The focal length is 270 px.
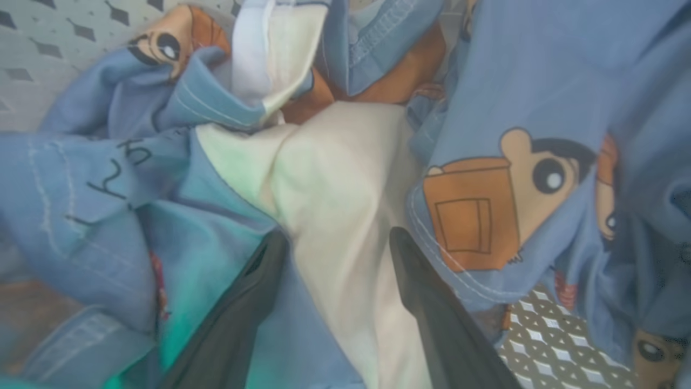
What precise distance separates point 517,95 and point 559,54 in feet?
0.058

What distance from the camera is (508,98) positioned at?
87mm

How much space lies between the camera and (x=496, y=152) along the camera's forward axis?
0.289 feet

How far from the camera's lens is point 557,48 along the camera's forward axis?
0.272ft

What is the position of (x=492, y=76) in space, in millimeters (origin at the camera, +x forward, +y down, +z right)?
(88, -36, 49)

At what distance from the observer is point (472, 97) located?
0.091 m

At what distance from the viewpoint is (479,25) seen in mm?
90

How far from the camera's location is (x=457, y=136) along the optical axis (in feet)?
0.304

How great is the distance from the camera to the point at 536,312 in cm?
17.2

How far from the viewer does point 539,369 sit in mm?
146

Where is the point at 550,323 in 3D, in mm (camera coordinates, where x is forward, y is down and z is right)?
(164, 87, 130)

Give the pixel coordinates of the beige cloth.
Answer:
(334,179)
